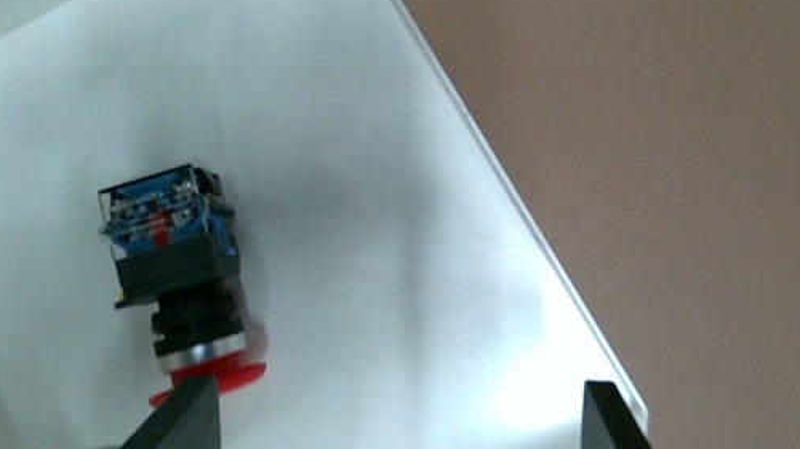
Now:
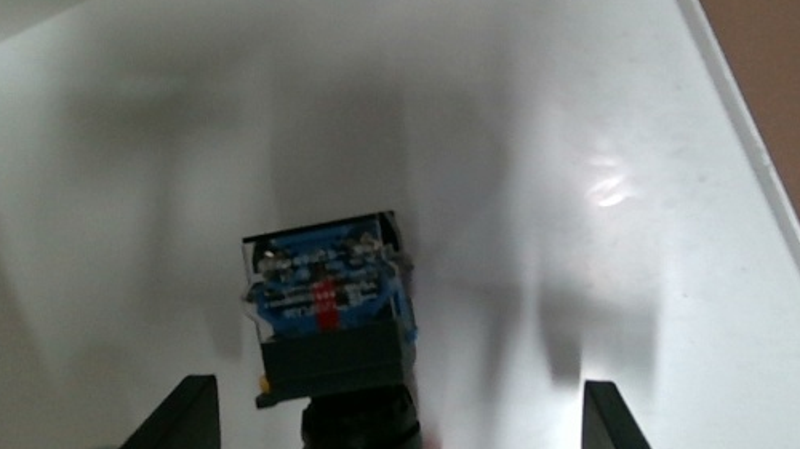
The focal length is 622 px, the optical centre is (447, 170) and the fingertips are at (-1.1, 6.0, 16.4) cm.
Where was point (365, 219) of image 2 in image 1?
[183, 168]
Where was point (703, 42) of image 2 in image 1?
[419, 38]
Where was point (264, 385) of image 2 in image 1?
[121, 293]
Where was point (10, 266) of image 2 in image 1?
out of view
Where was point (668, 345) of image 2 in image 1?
[421, 247]
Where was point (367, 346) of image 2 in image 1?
[189, 253]
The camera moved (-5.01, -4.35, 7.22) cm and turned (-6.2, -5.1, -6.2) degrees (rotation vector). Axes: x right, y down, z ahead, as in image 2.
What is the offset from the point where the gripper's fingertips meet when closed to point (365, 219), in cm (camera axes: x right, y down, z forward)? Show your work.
Same point in image 1: (183, 168)
Lens distortion: small
Corrected for the turn = (183, 168) rotated by (6.2, 5.1, 6.2) degrees = (249, 77)
Parallax in y = 77 - 219 = -142 px
Pixels from centre = 77 - 170 = -93 px
Depth = (focal length * move down - pixels from centre * move ahead) / parallax = (622 * (-4.35) - (-93) * 7.22) / (-142) = (-2705.7 - (-671.46)) / (-142) = -2034.24 / (-142) = 14.3 cm
Right of the camera = (x - centre x) * depth / focal length = (365 - 447) * 14.3 / 622 = -1.9 cm
Down from the camera = (y - centre y) * depth / focal length = (219 - 170) * 14.3 / 622 = 1.1 cm
From the fingertips = (right, down, depth) - fingertips = (-1.9, 1.1, 14.3) - (-1.1, 6.0, 16.4) = (-0.8, -4.9, -2.1) cm
Would the fingertips close on that exact spot? no
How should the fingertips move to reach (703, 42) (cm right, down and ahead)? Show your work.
Same point in image 1: (419, 38)
Lens distortion: small
Corrected for the turn = (419, 38) rotated by (6.2, 5.1, 6.2) degrees = (493, -34)
Parallax in x = 493 - 703 = -210 px
Pixels from centre = 493 - 447 = 46 px
Depth = (focal length * move right - pixels from centre * move ahead) / parallax = (622 * (-5.01) - 46 * 7.22) / (-210) = (-3116.22 - 332.12) / (-210) = -3448.34 / (-210) = 16.4 cm
Right of the camera = (x - centre x) * depth / focal length = (703 - 447) * 16.4 / 622 = 6.7 cm
Down from the camera = (y - centre y) * depth / focal length = (42 - 170) * 16.4 / 622 = -3.4 cm
From the fingertips = (right, down, depth) - fingertips = (6.7, -3.4, 16.4) - (-1.1, 6.0, 16.4) = (7.8, -9.4, 0.0) cm
Would the fingertips close on that exact spot? no
